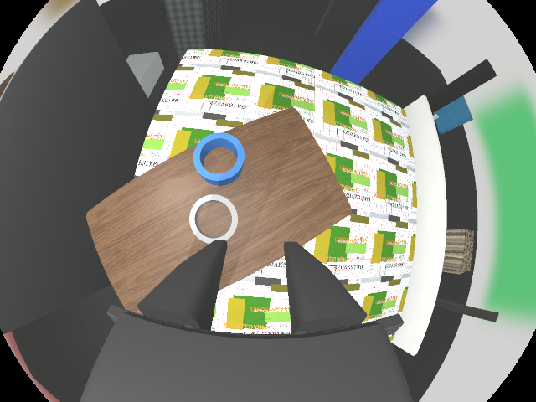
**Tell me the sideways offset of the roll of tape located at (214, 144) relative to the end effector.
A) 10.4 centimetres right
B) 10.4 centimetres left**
B) 10.4 centimetres left

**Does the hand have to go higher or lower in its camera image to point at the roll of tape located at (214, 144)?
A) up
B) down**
A) up

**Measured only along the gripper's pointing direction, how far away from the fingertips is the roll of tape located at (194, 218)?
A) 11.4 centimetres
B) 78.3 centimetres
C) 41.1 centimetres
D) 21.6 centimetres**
D) 21.6 centimetres

